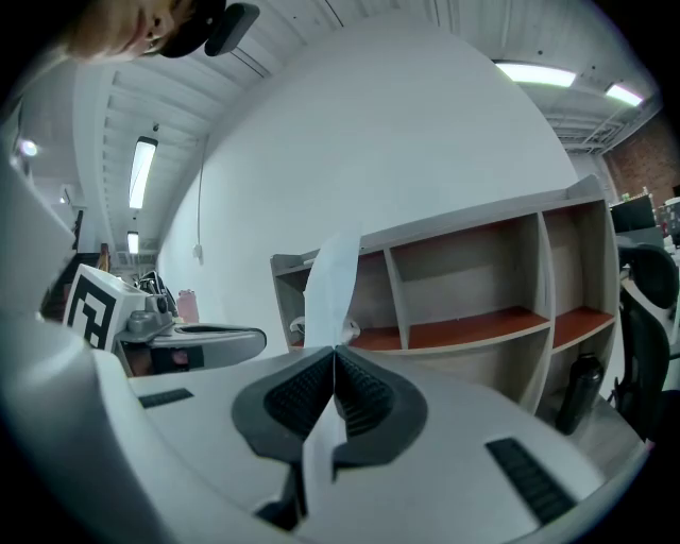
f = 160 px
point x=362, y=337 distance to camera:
39.3 centimetres
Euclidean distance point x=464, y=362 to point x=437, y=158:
55.2 centimetres
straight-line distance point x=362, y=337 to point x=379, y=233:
27.7 centimetres
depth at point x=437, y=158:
34.1 centimetres
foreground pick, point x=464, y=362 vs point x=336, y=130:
point x=464, y=362
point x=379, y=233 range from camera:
41.6 centimetres
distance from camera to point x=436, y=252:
36.1 centimetres
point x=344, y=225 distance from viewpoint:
47.4 centimetres
